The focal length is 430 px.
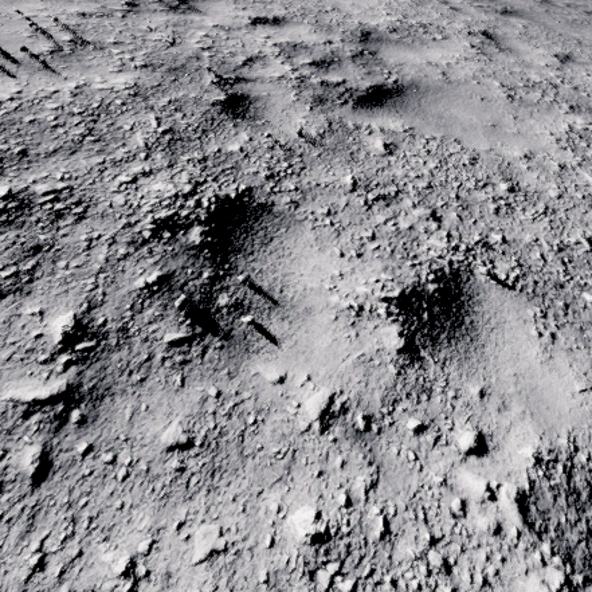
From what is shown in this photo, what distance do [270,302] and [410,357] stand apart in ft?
1.97

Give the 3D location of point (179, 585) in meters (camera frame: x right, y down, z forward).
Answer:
(-0.30, 0.72, 1.14)

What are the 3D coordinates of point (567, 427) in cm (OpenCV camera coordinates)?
(99, 47, 171)

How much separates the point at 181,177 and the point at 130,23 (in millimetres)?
2513

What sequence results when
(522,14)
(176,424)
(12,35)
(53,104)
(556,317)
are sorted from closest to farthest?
(176,424) < (556,317) < (53,104) < (12,35) < (522,14)

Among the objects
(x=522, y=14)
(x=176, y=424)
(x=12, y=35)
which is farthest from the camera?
(x=522, y=14)

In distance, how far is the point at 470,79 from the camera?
432 centimetres

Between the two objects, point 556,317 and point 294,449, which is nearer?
point 294,449

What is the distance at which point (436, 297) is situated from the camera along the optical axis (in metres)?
2.04

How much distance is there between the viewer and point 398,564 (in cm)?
129

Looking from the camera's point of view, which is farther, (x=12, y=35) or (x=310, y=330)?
(x=12, y=35)

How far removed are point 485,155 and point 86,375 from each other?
3.01 meters

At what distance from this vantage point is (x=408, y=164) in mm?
2848

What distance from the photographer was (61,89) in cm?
258

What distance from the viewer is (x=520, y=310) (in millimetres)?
2091

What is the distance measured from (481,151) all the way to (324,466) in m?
2.73

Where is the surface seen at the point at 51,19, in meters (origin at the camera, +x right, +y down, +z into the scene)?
(-1.99, -2.25, 3.15)

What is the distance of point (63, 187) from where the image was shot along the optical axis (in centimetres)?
200

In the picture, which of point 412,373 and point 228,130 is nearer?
point 412,373

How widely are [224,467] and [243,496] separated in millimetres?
96

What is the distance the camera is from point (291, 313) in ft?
5.90

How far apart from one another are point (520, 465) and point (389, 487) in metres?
0.49

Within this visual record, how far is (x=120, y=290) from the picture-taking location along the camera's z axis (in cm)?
169
